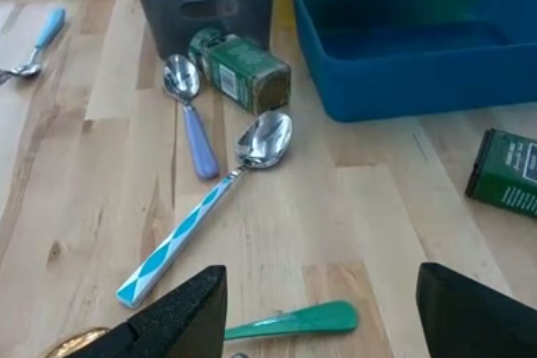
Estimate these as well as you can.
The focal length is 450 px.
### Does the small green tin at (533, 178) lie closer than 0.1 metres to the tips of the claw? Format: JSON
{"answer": false}

